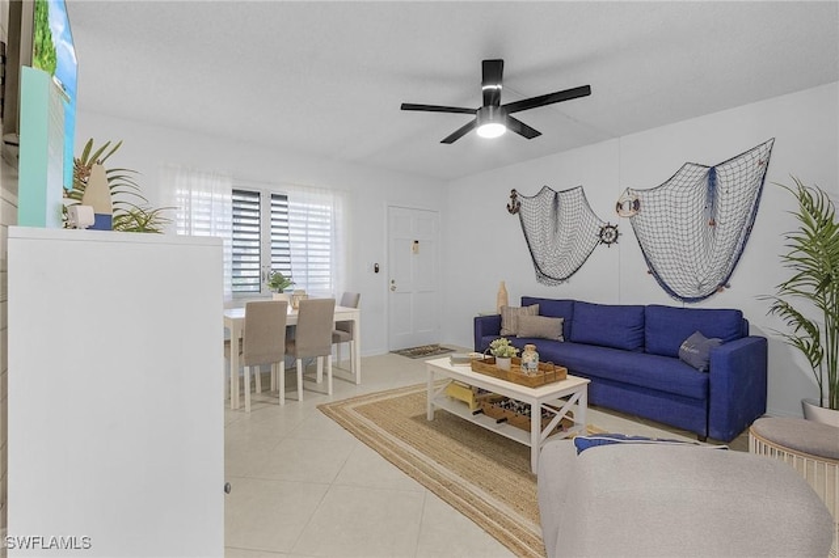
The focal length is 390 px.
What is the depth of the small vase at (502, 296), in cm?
466.0
